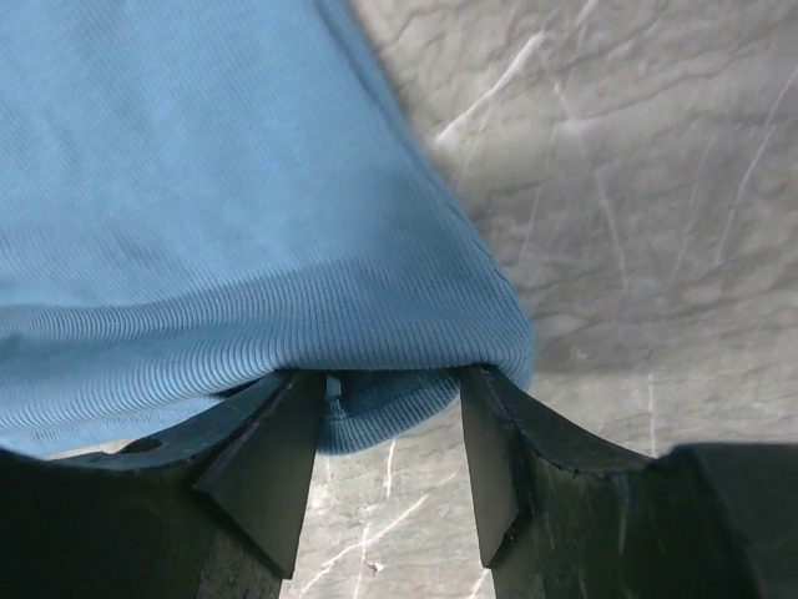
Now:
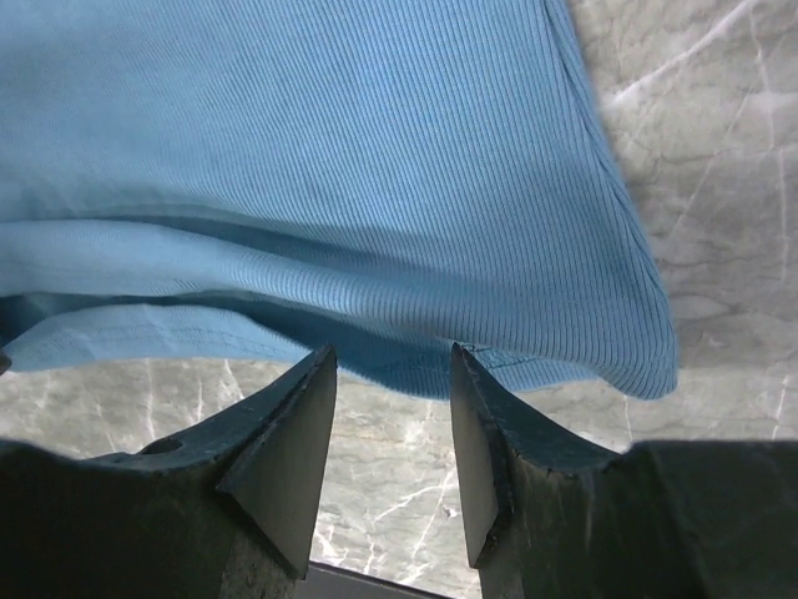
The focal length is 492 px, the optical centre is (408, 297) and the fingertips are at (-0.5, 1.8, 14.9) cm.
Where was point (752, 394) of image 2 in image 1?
[625, 395]
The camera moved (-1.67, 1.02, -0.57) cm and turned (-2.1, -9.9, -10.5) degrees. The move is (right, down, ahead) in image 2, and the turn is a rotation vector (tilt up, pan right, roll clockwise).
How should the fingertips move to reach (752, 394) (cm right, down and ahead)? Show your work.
In image 1: (625, 395)
Lens distortion: small
With the camera's turn undone = (625, 395) rotated by (2.1, 9.9, 10.5) degrees = (710, 434)
Parallax in x = 710 - 752 = -42 px
Pixels from centre = 710 - 408 = 302 px
Depth = (focal length * move right - pixels from centre * move ahead) / parallax = (492 * (-1.67) - 302 * (-0.57)) / (-42) = (-821.64 - (-172.14)) / (-42) = -649.5 / (-42) = 15.5 cm
Right of the camera ~ 11.0 cm
Down from the camera ~ 3.1 cm
From the fingertips = (right, down, depth) - fingertips = (11.0, 3.1, 15.5) - (-0.5, 1.8, 14.9) = (11.5, 1.3, 0.6) cm
Is that point where the fingertips would close? no
